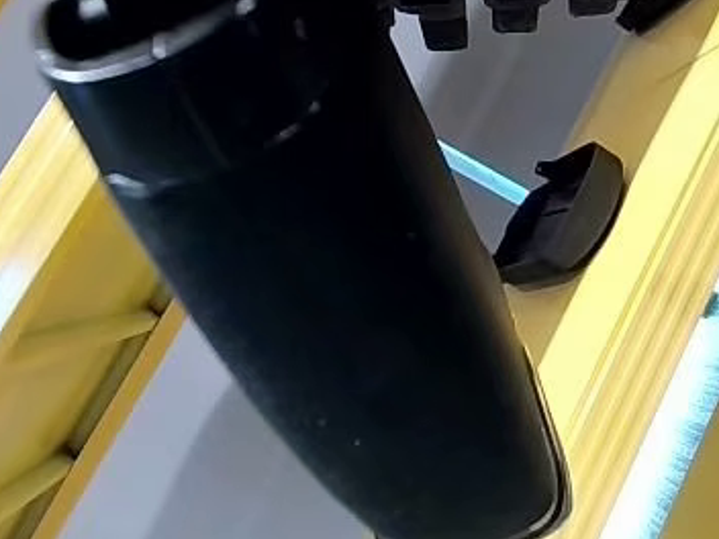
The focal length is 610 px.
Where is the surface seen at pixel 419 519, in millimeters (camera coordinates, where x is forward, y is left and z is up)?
(73, -7, -28)

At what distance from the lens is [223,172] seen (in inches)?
1.97

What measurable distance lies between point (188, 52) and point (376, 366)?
0.108 feet

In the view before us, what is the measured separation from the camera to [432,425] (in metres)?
0.066

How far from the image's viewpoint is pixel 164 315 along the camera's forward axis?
2.610ft

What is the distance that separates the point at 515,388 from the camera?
6.9 centimetres

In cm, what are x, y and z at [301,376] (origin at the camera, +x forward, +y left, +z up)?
(6.1, 0.5, -1.0)

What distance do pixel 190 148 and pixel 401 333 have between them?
25mm

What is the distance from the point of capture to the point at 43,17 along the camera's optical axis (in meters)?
0.050

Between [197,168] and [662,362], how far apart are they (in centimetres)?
40.0

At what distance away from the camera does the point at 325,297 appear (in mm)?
56

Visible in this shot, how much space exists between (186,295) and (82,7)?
0.082ft

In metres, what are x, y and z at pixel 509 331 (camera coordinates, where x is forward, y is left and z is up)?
(0.068, -0.017, -0.007)

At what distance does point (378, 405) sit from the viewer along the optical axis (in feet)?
0.210

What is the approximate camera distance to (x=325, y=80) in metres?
0.048

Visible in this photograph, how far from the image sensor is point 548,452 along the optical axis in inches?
3.10
